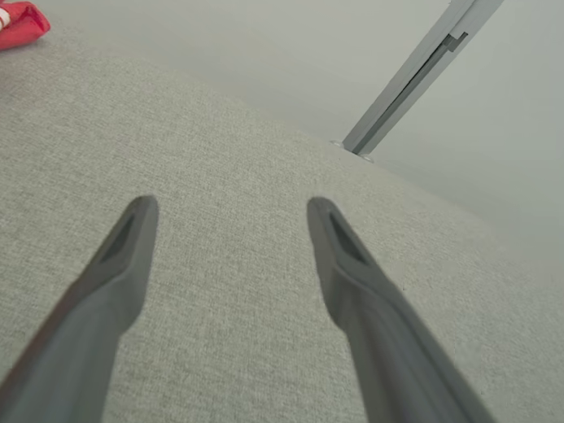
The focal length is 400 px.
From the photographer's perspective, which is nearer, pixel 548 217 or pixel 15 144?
pixel 15 144

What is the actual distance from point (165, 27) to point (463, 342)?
24.00 inches

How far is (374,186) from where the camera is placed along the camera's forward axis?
1.297 ft

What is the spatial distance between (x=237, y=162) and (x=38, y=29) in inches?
7.36

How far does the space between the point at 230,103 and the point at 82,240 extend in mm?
224

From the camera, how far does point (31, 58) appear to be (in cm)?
27.0

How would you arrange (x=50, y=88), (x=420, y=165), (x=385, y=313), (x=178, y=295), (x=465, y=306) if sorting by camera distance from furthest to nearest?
(x=420, y=165) > (x=465, y=306) > (x=50, y=88) > (x=178, y=295) > (x=385, y=313)

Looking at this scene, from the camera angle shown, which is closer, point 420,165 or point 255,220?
point 255,220

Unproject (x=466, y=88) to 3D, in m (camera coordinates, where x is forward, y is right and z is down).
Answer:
(0.701, 0.318, -0.214)

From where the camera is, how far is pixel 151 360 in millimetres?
174

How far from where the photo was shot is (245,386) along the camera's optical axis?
0.619 ft

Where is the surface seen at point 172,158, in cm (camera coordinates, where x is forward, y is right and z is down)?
(27.0, -7.7, -3.7)

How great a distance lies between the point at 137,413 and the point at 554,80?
800 mm

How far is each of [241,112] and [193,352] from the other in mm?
247

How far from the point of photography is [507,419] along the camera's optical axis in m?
0.262

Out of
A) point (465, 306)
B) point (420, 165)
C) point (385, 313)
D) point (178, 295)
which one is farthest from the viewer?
point (420, 165)

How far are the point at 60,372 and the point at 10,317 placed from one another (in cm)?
12.2

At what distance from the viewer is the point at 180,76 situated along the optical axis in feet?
1.204

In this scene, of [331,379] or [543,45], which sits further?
[543,45]

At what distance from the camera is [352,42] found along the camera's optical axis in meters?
0.645

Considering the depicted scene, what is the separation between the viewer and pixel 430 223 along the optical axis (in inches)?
15.69

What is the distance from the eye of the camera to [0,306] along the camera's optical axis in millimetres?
155

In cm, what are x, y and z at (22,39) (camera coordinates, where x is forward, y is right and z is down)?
(26.8, -19.3, -12.8)
